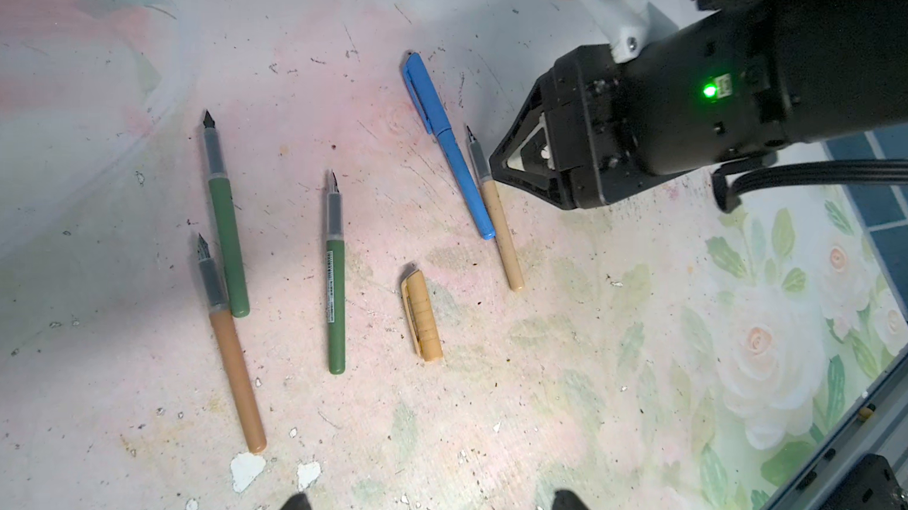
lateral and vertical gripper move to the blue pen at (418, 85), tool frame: Left 0.9 cm and up 7.4 cm
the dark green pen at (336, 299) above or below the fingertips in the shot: Above
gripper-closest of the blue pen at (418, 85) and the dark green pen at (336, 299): The dark green pen
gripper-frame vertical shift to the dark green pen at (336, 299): Down 3.7 cm
